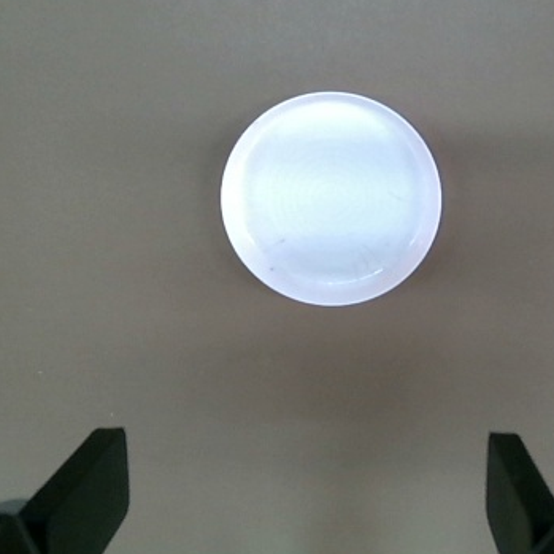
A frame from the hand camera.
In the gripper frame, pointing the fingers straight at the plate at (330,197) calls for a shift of 0.2 inches to the left and 1.5 inches up.
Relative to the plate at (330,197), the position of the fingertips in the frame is lower.
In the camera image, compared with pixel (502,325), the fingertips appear lower.
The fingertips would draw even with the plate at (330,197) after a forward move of 14.7 inches.
